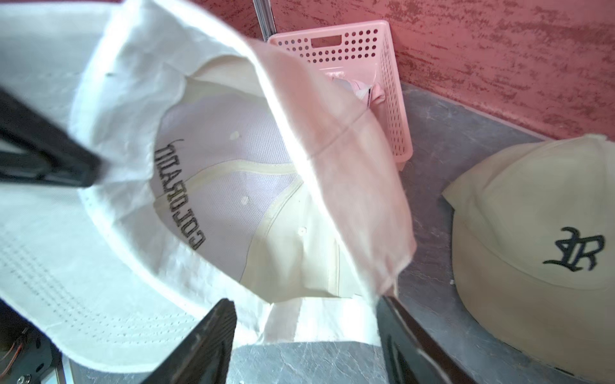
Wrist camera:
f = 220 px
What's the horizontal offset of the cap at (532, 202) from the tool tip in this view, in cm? right 24.7 centimeters
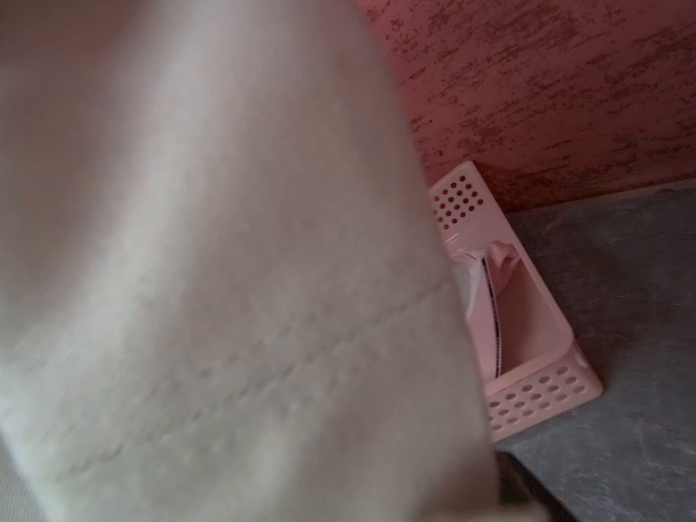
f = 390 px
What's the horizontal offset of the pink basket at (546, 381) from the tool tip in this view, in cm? right 16.7 centimeters
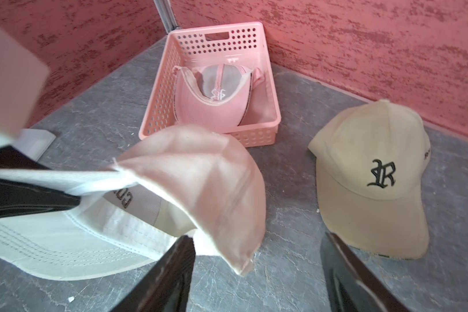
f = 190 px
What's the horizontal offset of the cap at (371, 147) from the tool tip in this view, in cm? right 18.0 centimeters
